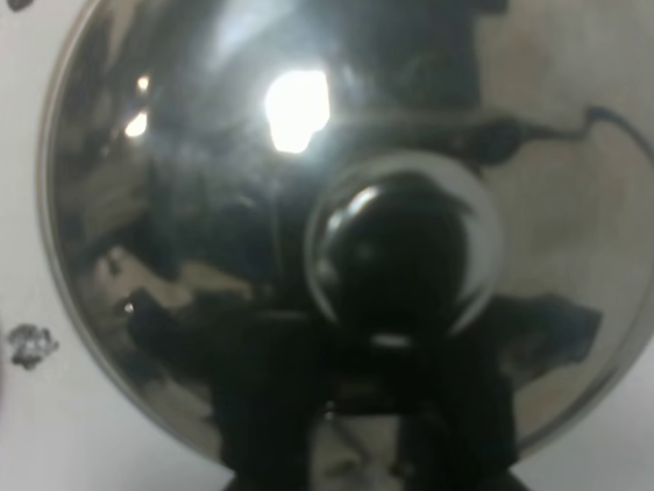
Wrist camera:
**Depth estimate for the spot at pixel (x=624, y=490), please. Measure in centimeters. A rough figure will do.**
26 centimeters

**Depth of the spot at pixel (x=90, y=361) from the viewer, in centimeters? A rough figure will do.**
19 centimeters

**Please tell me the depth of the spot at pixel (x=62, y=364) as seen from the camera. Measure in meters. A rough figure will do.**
0.19 meters

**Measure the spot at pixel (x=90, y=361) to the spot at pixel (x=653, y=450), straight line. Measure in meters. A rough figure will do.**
0.21 meters

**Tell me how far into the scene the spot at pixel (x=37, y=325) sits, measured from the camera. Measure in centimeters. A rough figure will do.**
18 centimeters

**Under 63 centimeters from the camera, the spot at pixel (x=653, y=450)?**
yep

